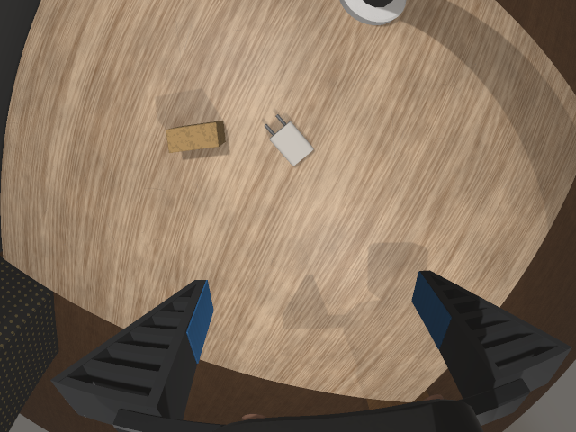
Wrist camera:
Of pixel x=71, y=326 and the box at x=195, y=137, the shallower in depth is the box at x=195, y=137.
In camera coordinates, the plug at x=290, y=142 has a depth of 35.4 cm.
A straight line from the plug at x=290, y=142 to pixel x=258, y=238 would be 14.6 cm long.
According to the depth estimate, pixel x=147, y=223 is 40.0 cm from the camera.
